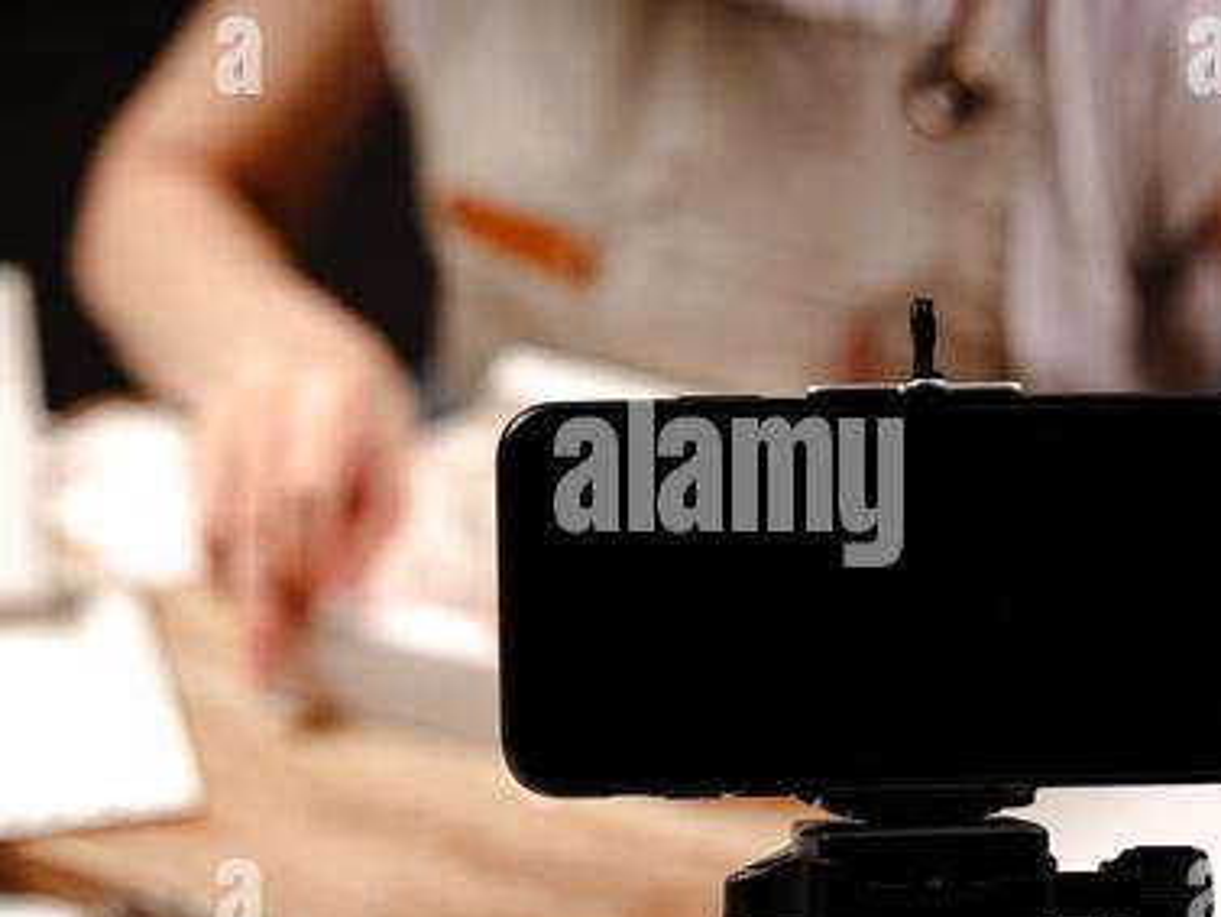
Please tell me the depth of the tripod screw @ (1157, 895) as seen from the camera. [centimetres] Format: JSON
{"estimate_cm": 58.6}
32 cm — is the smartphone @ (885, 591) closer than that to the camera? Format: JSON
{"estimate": false}
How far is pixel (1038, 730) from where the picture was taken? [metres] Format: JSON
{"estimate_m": 0.564}
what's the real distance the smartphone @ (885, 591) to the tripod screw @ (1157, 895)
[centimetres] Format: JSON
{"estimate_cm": 8.3}
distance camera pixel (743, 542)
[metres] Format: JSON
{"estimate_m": 0.564}
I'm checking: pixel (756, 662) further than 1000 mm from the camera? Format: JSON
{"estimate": false}
